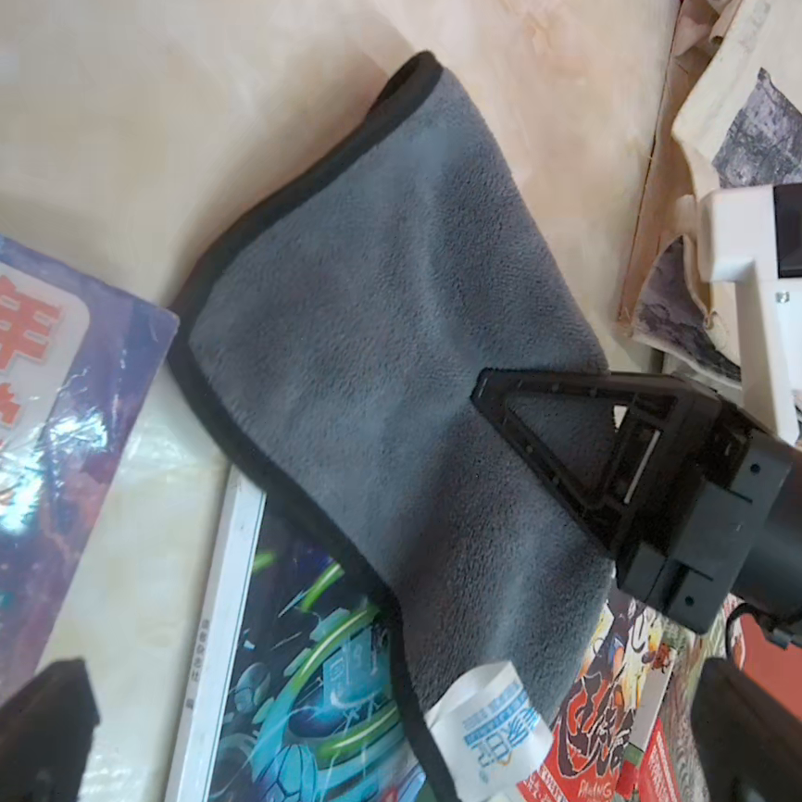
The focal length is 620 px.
Prompt: How wide should I open the fingers to get around the white label @ [484, 734] in mm?
Response: 39 mm

Prompt: From the camera, how far is the white label @ [484, 734] in mm?
Response: 231 mm

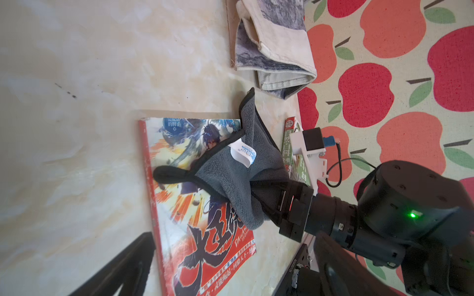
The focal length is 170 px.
Prompt: From the camera, how far is the white label @ [243, 154] in mm?
Response: 243 mm

